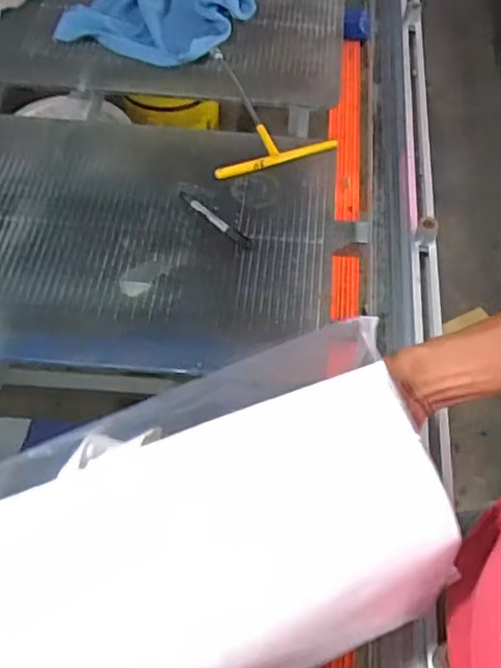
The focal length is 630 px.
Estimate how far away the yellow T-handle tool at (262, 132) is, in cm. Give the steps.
Edge pixels: (217, 50), (217, 180)
Physical span across the view ≈ 20.1 cm
Span in the image = 180 - 50 = 130 px
Depth = focal length · physical span / span in the image = 630 · 20.1 / 130 = 97.4 cm
